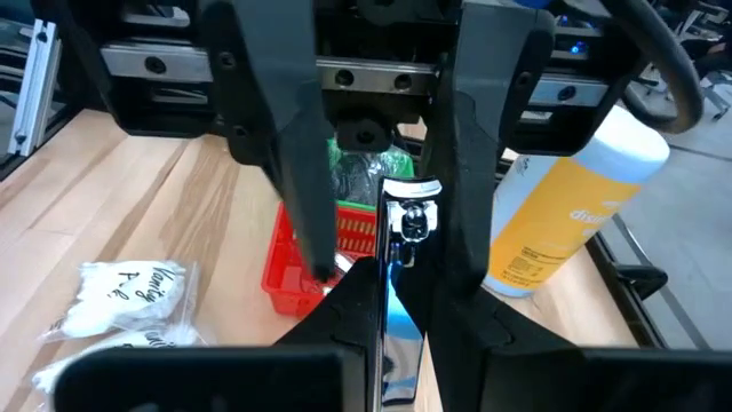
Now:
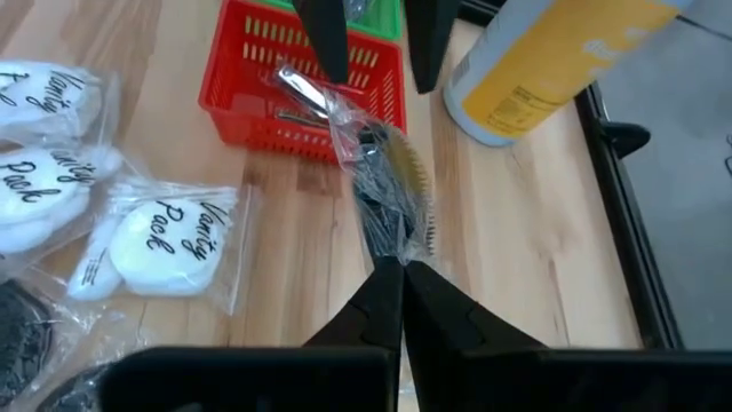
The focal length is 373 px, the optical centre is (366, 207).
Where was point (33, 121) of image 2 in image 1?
[138, 310]
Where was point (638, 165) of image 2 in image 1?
[687, 291]
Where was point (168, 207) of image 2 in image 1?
hidden
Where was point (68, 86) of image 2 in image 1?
[163, 278]
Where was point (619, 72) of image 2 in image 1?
[636, 201]
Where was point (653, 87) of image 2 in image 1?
[676, 212]
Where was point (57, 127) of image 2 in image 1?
[153, 312]
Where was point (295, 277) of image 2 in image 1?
out of view
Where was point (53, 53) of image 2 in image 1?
[152, 251]
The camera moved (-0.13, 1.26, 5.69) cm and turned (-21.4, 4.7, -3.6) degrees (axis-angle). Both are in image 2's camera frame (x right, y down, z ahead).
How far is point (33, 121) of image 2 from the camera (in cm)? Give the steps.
Same point in image 1: (138, 310)
Lens distortion: small
Without the rotation = (138, 310) rotated by (21.4, -4.7, 3.6) degrees = (98, 154)
Parallax in x = 98 - 33 = 65 px
Pixels from centre = 98 - 366 = -268 px
Depth = (focal length * move right - pixels from centre * move ahead) / parallax = (373 * (-0.13) - (-268) * 5.69) / 65 = (-48.49 - (-1524.92)) / 65 = 1476.43 / 65 = 22.7 cm
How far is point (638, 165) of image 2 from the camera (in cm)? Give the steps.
Same point in image 1: (687, 291)
Lens distortion: small
Without the rotation = (687, 291) rotated by (21.4, -4.7, 3.6) degrees = (630, 167)
Parallax in x = 630 - 638 = -8 px, too small to triangulate
Depth ≈ 204.8 cm
